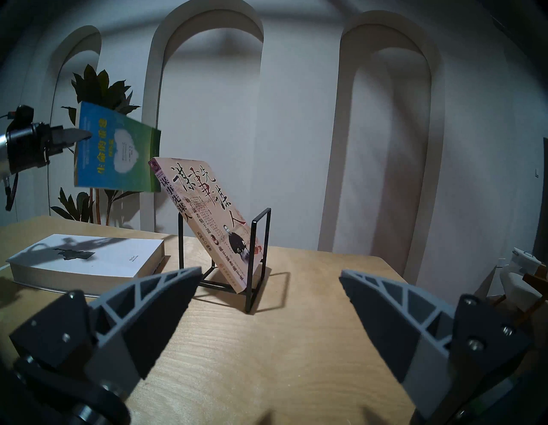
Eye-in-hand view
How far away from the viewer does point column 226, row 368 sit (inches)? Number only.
8.1
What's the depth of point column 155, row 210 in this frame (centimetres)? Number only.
163.1
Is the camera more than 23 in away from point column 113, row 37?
Yes.
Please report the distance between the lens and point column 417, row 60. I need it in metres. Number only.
1.326
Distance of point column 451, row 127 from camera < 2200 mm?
Yes.
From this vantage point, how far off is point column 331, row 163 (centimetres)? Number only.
150.4
